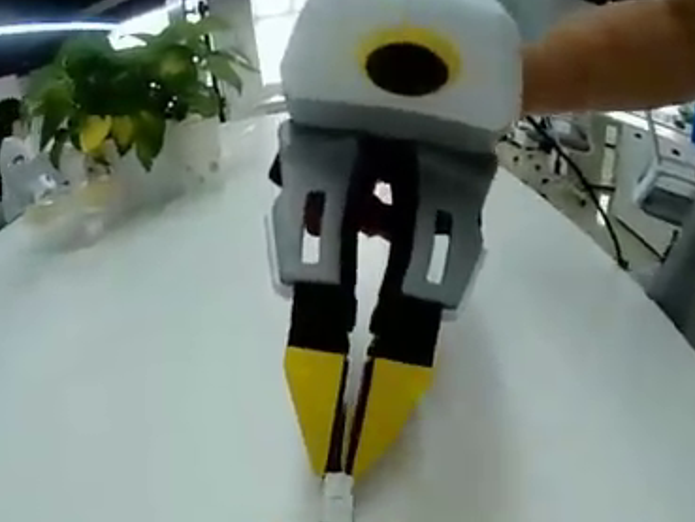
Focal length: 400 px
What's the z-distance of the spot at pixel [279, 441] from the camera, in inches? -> 6.8 inches
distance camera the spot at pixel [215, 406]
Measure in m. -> 0.196 meters
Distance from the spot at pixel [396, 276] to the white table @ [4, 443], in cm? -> 26.8 centimeters
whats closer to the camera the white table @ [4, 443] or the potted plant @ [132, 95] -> the white table
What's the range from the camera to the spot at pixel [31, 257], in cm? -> 49.8 centimeters
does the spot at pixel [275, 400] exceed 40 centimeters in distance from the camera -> no
